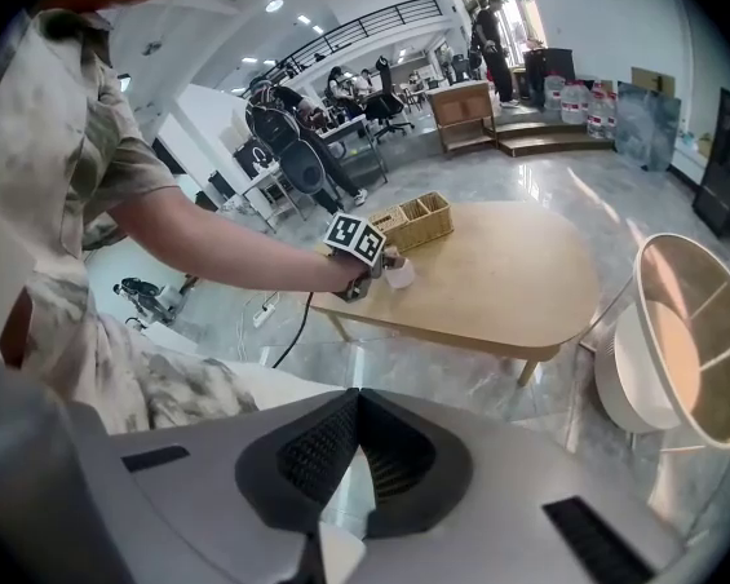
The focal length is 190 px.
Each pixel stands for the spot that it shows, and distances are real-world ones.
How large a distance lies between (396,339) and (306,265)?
77.7 cm

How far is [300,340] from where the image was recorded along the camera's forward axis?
1.279m

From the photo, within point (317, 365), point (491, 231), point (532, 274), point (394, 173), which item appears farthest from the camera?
point (394, 173)

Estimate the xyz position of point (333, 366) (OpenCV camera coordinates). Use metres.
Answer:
(-0.174, 0.419, 1.053)

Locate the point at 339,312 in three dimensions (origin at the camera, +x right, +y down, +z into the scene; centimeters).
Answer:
(-7.9, 6.2, 59.6)

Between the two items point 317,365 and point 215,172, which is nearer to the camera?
point 317,365

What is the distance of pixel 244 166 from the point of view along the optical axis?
8.497 feet

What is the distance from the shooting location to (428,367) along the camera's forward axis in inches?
32.88

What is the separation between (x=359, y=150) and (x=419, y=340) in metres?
2.360

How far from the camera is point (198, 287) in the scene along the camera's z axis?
3586 millimetres

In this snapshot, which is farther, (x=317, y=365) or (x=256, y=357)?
(x=256, y=357)

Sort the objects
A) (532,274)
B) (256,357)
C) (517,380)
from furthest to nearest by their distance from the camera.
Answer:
(256,357), (517,380), (532,274)

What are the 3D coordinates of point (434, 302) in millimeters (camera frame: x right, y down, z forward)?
(173, 27, 470)

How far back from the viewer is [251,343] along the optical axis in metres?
1.508

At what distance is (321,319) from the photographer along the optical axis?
1312 millimetres

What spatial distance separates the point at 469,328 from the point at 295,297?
145.9 centimetres

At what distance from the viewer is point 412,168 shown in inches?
87.08

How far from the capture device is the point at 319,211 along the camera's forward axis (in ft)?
8.518

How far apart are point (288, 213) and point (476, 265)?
3.491m

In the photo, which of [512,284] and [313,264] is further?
[512,284]

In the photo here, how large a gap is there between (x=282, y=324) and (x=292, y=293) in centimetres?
31.4

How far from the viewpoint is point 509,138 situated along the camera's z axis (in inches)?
62.95

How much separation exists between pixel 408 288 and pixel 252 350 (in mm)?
1478
